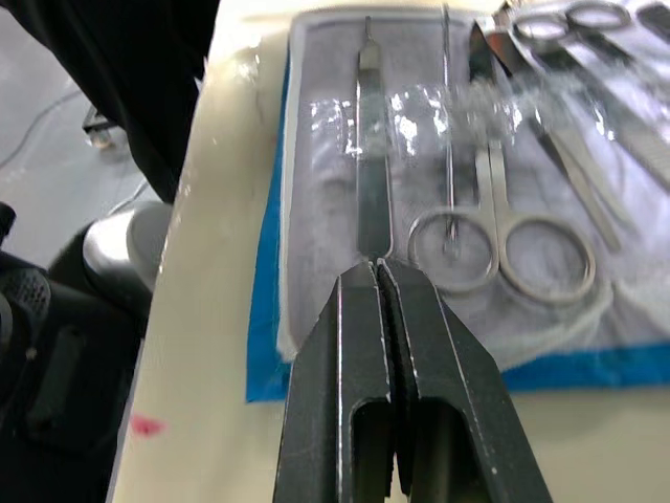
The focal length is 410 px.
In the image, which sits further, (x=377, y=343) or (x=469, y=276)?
(x=469, y=276)

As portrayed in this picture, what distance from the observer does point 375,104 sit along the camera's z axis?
0.139m

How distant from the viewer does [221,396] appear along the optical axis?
0.104 meters

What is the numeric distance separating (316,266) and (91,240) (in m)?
0.271

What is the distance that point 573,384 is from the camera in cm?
8.9

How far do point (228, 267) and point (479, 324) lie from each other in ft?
0.244

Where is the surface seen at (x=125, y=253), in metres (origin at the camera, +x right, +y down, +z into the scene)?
(-0.150, 0.004, 0.292)

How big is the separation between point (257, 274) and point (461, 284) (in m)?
0.056

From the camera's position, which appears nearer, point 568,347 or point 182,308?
point 568,347

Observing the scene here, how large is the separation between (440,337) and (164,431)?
0.253 feet

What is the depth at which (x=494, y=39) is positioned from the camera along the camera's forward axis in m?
0.156

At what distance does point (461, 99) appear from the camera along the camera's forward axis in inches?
5.42

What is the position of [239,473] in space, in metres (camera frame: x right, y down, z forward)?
(-0.022, 0.052, 0.094)

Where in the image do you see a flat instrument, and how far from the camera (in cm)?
(373, 198), 11.6 cm

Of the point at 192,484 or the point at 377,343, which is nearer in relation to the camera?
the point at 377,343

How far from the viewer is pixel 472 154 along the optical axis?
0.403 feet

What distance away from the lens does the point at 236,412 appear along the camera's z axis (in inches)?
3.97

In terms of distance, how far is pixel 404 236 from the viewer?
10.9 centimetres
